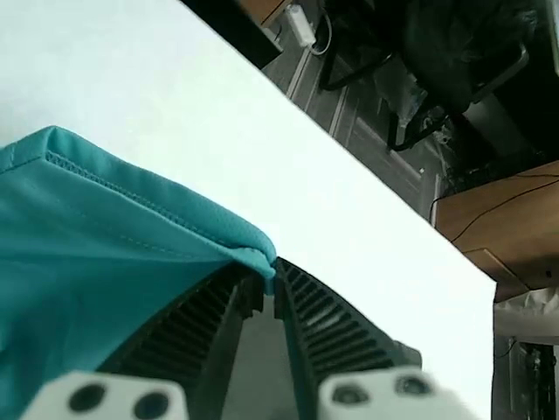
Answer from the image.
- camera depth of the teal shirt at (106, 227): 15 centimeters
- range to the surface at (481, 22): 142 centimeters
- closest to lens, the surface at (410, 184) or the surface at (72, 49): The surface at (72, 49)
